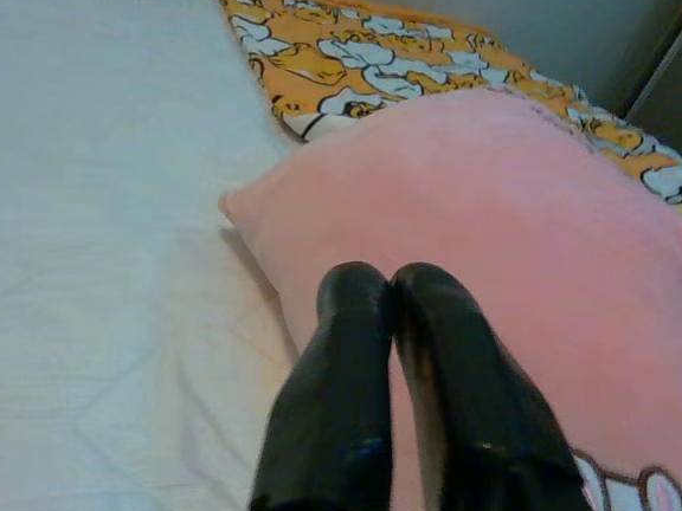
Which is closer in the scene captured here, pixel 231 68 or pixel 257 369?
pixel 257 369

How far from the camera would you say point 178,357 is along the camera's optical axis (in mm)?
314

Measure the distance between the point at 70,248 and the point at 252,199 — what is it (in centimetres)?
14.0

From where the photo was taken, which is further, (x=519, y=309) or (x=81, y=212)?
(x=81, y=212)

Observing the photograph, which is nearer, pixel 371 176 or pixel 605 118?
pixel 371 176

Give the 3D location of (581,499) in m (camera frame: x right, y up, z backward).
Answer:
(0.030, -0.031, -0.060)

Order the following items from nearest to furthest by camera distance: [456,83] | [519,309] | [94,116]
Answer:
[519,309] < [94,116] < [456,83]

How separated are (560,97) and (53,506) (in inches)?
41.66

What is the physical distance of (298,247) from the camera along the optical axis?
1.022 ft

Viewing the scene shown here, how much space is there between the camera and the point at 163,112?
0.56m

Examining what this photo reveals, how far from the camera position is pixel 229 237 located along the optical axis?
0.42m

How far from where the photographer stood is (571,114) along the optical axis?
2.991ft

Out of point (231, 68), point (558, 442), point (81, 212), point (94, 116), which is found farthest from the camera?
point (231, 68)

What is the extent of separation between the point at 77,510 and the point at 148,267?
0.573ft

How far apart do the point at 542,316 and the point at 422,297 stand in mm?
163

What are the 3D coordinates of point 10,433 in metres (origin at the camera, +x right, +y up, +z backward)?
(-0.171, -0.092, -0.255)

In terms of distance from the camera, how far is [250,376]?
0.32 metres

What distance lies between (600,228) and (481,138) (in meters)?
0.09

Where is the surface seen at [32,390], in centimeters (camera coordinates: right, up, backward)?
(-17.2, -7.6, -27.5)

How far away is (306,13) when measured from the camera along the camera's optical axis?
0.99 metres

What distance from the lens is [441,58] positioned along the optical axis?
98.8 centimetres

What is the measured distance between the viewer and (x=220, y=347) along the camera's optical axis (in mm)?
328

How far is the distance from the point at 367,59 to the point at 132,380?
73.7 cm
